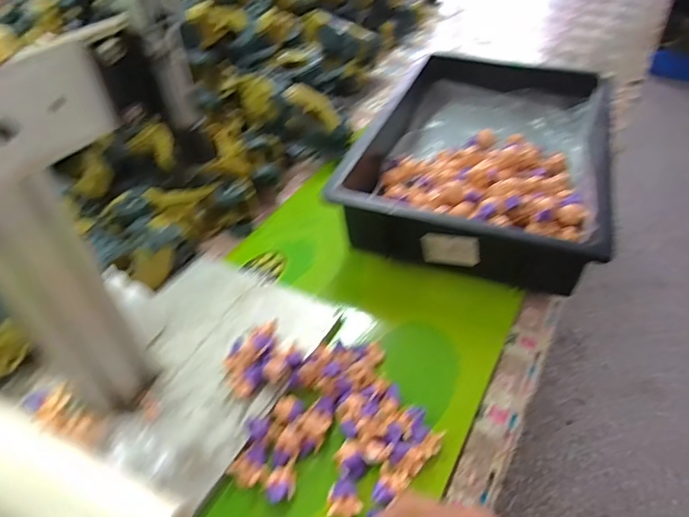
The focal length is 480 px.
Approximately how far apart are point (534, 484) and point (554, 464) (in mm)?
65

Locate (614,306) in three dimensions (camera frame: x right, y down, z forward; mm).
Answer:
(750, 133, 1282)

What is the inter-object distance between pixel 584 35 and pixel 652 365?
823 mm

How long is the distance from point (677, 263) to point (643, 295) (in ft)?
0.506

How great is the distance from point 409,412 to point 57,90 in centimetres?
35.5

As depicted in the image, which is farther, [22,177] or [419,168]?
[419,168]

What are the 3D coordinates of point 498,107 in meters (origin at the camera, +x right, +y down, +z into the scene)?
(0.258, -0.252, 0.791)

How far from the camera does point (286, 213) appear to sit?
67.1 cm

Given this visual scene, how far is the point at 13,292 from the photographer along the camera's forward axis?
1.117 feet

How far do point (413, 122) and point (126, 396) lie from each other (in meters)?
0.575

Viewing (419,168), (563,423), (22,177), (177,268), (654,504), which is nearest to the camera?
(22,177)

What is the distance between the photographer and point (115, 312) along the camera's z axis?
41.7cm

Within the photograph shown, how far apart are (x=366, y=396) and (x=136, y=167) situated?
1.473 feet

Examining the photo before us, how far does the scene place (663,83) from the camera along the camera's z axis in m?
1.516

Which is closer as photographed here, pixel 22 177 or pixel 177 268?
pixel 22 177

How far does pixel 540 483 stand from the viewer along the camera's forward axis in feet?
3.401

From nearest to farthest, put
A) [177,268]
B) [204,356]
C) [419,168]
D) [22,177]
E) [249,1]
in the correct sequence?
[22,177] < [204,356] < [177,268] < [419,168] < [249,1]

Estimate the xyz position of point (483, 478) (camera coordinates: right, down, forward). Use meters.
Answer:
(0.121, 0.190, 0.410)

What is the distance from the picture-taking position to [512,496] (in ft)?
3.398

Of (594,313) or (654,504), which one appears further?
(594,313)

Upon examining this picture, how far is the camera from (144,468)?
1.312 feet

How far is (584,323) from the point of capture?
127.9 cm

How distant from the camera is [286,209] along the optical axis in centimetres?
67.7
